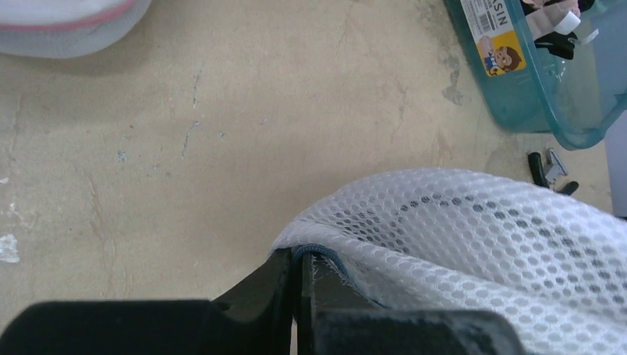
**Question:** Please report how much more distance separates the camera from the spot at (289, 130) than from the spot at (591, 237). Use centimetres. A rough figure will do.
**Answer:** 19 cm

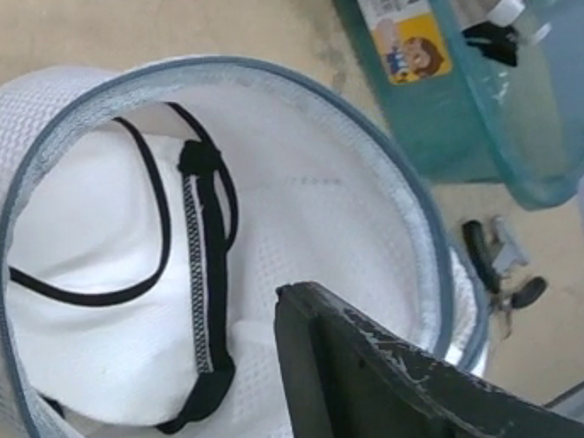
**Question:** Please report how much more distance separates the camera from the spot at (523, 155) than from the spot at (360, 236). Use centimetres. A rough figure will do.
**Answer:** 31 cm

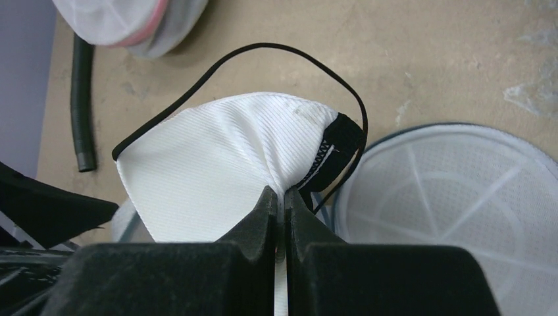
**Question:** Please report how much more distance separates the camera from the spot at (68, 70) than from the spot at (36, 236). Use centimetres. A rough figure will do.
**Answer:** 29 cm

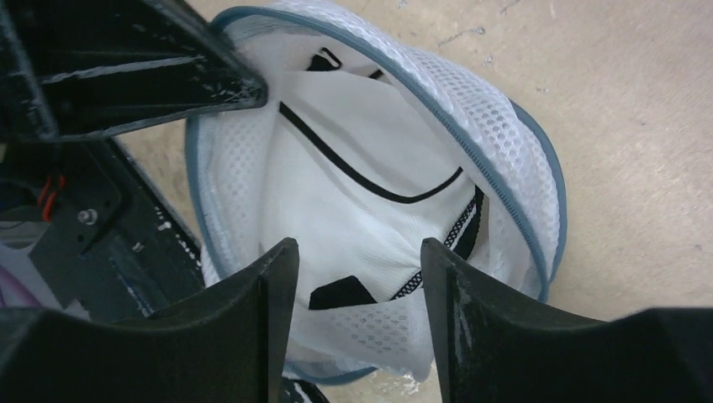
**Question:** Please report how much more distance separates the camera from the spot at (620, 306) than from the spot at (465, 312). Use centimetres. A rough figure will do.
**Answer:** 11 cm

